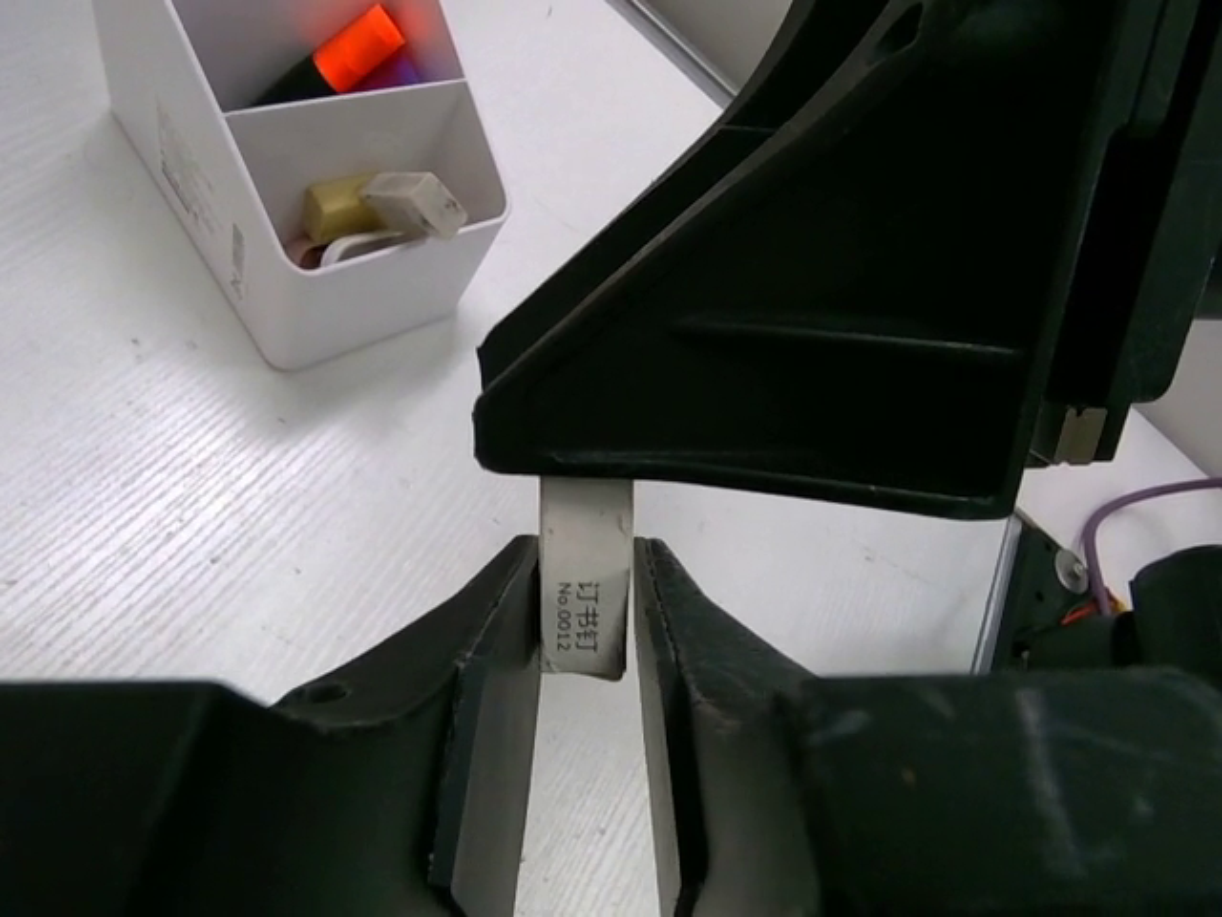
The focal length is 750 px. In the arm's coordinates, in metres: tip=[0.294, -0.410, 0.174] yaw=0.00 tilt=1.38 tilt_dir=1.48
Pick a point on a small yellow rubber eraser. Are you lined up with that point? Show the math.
Small yellow rubber eraser: at (337, 214)
Where the gripper would land if lowered vertically: (587, 550)
Offset right in the picture ≈ -0.061 m
Offset up in the picture ≈ 0.161 m
Picture right, in the arm's axes = (cos(yaw), sin(yaw)) = (cos(0.00), sin(0.00)) = (1.000, 0.000)
Picture up, in the arm's axes = (-sin(yaw), cos(yaw)) = (0.000, 1.000)
Move = offset right × picture right + offset up × picture up = -0.061 × (1.000, 0.000) + 0.161 × (0.000, 1.000) = (-0.061, 0.161) m
Goal = tip + move = (0.294, -0.410) + (-0.061, 0.161) = (0.233, -0.249) m
Distance to move = √((-0.061)² + 0.161²) = 0.172 m
Lined up (within 0.02 m)? 0.172 ≥ 0.02, so no
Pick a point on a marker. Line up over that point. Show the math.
Marker: at (333, 71)
Where the gripper would land if lowered vertically: (587, 550)
Offset right in the picture ≈ -0.073 m
Offset up in the picture ≈ 0.207 m
Picture right, in the arm's axes = (cos(yaw), sin(yaw)) = (cos(0.00), sin(0.00)) = (1.000, 0.000)
Picture up, in the arm's axes = (-sin(yaw), cos(yaw)) = (0.000, 1.000)
Move = offset right × picture right + offset up × picture up = -0.073 × (1.000, 0.000) + 0.207 × (0.000, 1.000) = (-0.073, 0.207) m
Goal = tip + move = (0.294, -0.410) + (-0.073, 0.207) = (0.221, -0.203) m
Distance to move = √((-0.073)² + 0.207²) = 0.219 m
Lined up already (within 0.02 m)? 0.219 ≥ 0.02, so no
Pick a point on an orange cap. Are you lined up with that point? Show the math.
Orange cap: at (371, 39)
Where the gripper would land if lowered vertically: (587, 550)
Offset right in the picture ≈ -0.062 m
Offset up in the picture ≈ 0.217 m
Picture right, in the arm's axes = (cos(yaw), sin(yaw)) = (cos(0.00), sin(0.00)) = (1.000, 0.000)
Picture up, in the arm's axes = (-sin(yaw), cos(yaw)) = (0.000, 1.000)
Move = offset right × picture right + offset up × picture up = -0.062 × (1.000, 0.000) + 0.217 × (0.000, 1.000) = (-0.062, 0.217) m
Goal = tip + move = (0.294, -0.410) + (-0.062, 0.217) = (0.232, -0.193) m
Distance to move = √((-0.062)² + 0.217²) = 0.226 m
Lined up (within 0.02 m)? 0.226 ≥ 0.02, so no
